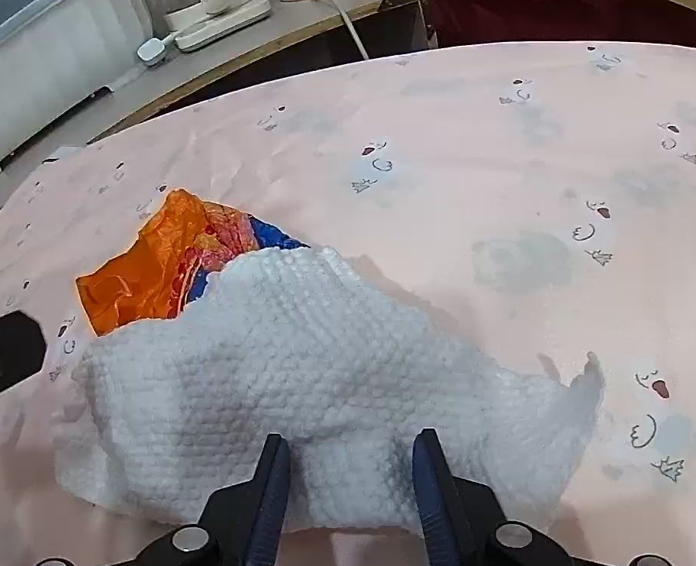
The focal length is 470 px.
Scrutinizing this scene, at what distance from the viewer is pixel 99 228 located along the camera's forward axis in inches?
10.59

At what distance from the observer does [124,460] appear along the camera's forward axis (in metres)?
0.12

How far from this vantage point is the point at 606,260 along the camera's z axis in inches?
5.86

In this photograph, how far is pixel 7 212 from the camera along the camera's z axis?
14.89 inches

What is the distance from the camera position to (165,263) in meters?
0.18

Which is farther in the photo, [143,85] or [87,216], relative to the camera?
[143,85]

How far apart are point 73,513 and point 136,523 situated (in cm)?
3.3

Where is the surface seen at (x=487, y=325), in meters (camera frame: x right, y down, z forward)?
(0.044, 0.013, 0.147)

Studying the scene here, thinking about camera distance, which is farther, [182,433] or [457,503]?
[182,433]

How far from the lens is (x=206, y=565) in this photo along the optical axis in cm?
6.7

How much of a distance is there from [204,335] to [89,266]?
15.6 cm

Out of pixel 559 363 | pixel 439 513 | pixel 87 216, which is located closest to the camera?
pixel 439 513

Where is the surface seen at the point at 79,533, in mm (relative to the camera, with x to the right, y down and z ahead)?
(-97, 87, 132)

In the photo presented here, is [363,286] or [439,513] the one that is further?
[363,286]

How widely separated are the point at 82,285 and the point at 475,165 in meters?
0.17

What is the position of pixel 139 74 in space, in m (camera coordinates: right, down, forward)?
(-0.293, -0.302, 0.580)

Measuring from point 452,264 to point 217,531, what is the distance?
0.12 meters

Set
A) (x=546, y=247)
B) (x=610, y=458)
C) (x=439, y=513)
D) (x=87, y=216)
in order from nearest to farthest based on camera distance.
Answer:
(x=439, y=513) → (x=610, y=458) → (x=546, y=247) → (x=87, y=216)

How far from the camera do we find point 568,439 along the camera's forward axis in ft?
0.37

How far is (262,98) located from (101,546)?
29.1 cm

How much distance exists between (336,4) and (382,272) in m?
0.48

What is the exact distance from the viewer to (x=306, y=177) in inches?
9.00

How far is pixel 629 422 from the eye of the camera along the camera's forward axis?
0.11m
